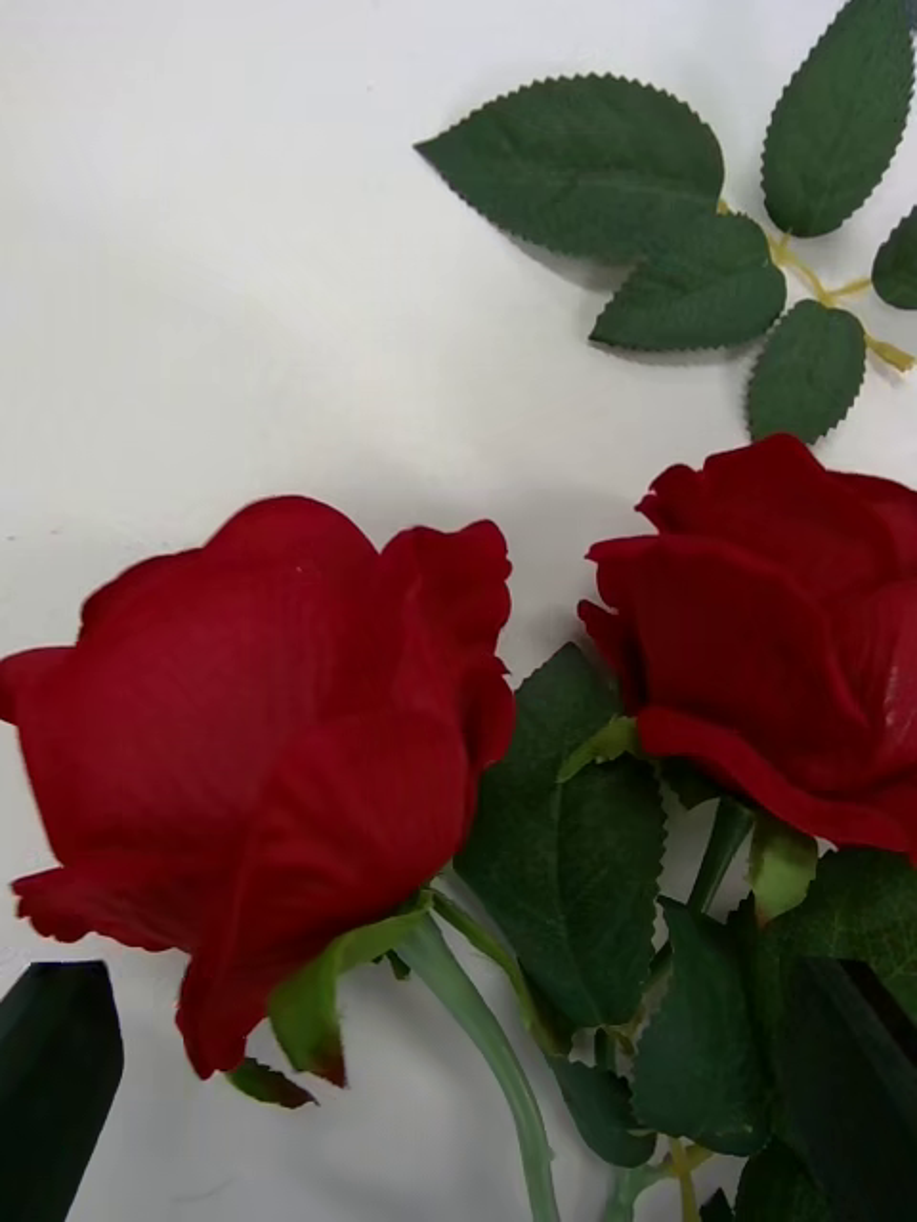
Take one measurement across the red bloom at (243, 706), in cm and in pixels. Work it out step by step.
Real size ≈ 6.2 cm
Opposite edges: (119, 577), (417, 887)
Size in the image = √((417 - 119)² + (887 - 577)²) = 430 px
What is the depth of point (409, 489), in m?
0.172
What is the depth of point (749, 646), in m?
0.120
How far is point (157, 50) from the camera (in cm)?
17.5
